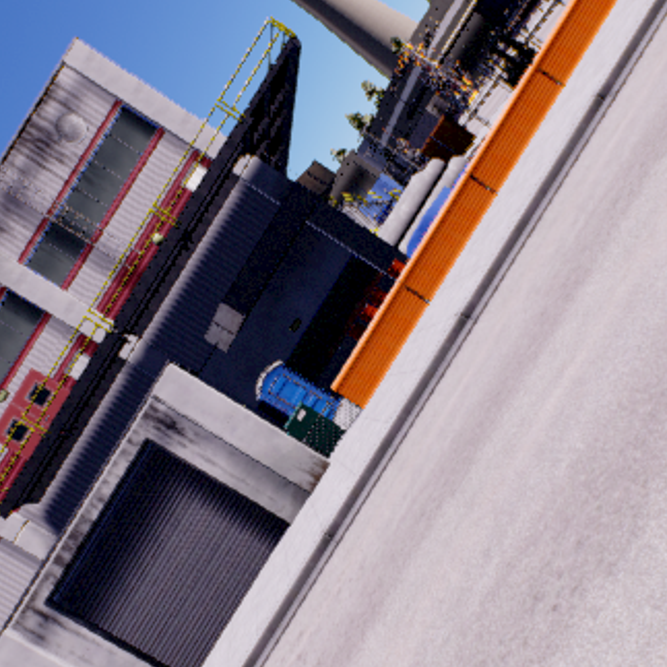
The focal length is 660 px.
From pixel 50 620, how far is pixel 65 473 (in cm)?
872

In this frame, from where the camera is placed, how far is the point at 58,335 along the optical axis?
2437 centimetres

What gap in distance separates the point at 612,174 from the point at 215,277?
1709cm

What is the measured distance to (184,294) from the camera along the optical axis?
2505 cm

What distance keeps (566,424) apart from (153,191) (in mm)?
21694

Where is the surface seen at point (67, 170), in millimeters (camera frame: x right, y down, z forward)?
(-9867, -5835, 25040)

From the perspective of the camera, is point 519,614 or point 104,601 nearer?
point 519,614

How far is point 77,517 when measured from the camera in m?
16.2

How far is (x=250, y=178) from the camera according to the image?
1006 inches

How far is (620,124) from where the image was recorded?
1186 cm

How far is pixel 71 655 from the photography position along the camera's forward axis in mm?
15824

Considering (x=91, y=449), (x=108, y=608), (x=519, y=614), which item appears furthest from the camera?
(x=91, y=449)

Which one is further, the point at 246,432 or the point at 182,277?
the point at 182,277

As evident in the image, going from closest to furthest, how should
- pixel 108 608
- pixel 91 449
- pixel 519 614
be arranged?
pixel 519 614 → pixel 108 608 → pixel 91 449

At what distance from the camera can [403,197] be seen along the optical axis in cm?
3291

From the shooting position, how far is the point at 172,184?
25428mm

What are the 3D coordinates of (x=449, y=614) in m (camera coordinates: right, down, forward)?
(1.13, 2.77, 6.22)

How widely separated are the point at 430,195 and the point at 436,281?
44.8ft

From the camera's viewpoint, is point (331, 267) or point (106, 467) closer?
point (106, 467)

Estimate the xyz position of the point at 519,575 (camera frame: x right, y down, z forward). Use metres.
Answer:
(1.59, 2.09, 5.52)

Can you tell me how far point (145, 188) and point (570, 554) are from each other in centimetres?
2320

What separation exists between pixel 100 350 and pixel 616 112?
1601cm

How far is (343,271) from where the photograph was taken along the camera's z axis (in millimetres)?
25934
